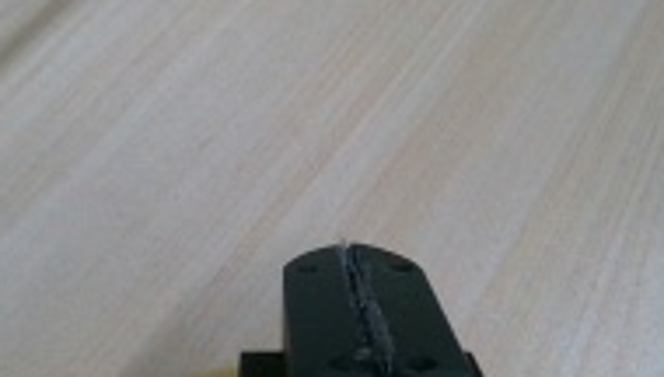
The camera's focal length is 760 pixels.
### What's the distance to the spot at pixel (634, 134) from the camera position? (Unit: centimetres)
18.3

### farther from camera: the spot at pixel (12, 1) or the spot at pixel (29, 242)?
spot at pixel (12, 1)

### Give me the depth of the spot at pixel (281, 120). (Unit: centimetres)
16.4

### How distant is the spot at pixel (281, 120) from the spot at pixel (634, 134)? (Unit: centimetres)
8.3

